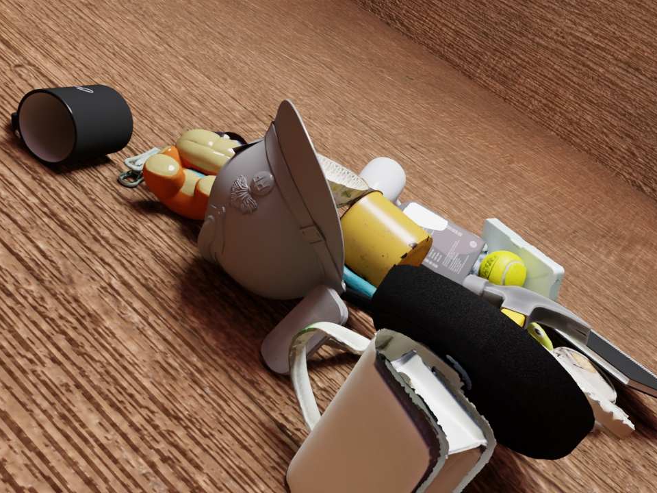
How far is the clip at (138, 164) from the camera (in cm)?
73.0
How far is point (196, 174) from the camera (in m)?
0.691
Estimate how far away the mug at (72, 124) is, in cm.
68.9
